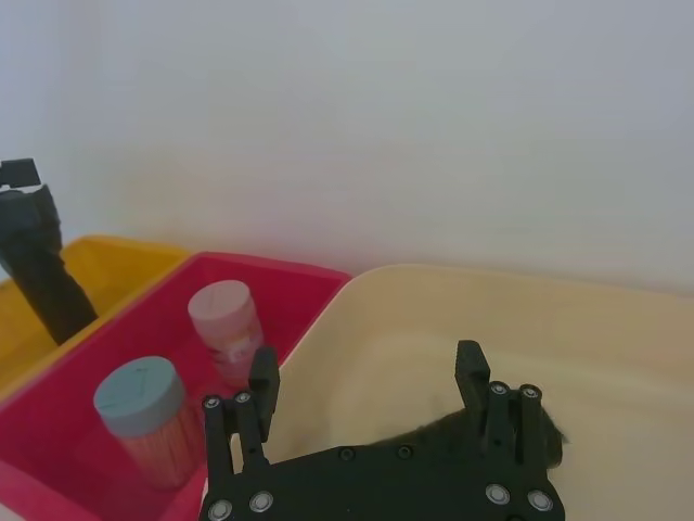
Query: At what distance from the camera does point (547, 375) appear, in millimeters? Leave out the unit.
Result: 339
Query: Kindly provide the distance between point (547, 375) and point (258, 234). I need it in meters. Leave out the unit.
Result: 0.305
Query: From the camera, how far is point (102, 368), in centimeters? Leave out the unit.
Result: 34.7
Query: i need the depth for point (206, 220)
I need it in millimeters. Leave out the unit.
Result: 480
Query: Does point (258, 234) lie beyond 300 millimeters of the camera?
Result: yes
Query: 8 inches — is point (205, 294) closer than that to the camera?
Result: no
